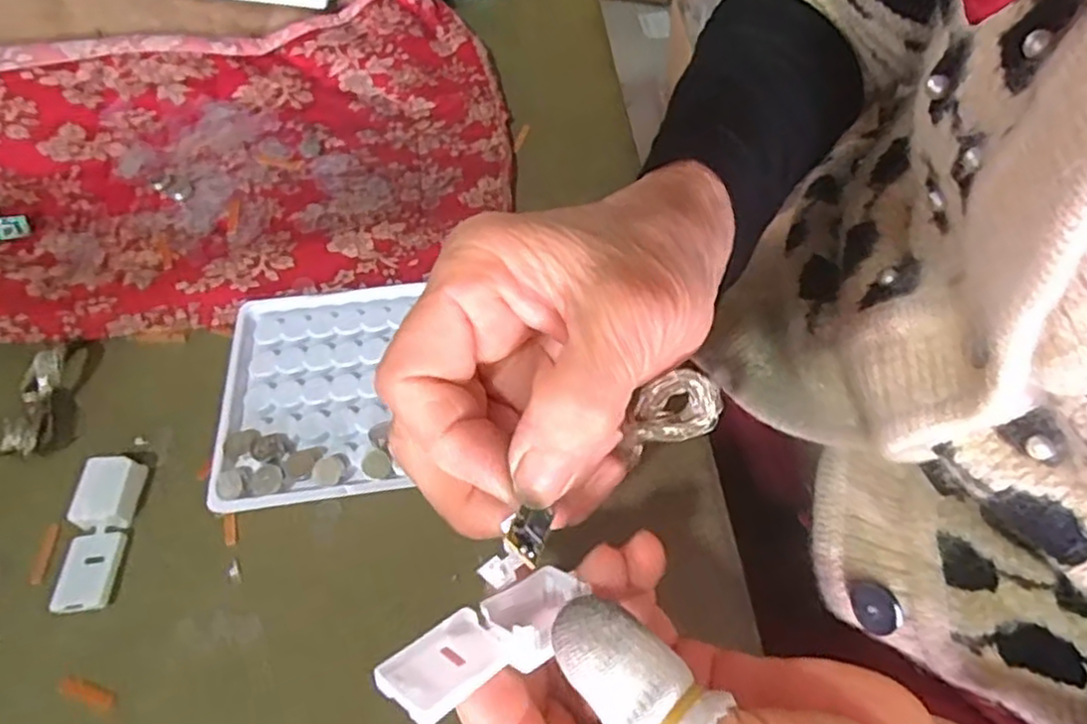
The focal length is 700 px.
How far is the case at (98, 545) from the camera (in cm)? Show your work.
Edges: (121, 455), (71, 614)
Real span ≈ 6.3 cm
Apparent span = √((121 − 71)² + (614 − 455)²) = 167 px
Distance = focal length × real span / apparent span = 700 × 6.3 / 167 = 26.4 cm
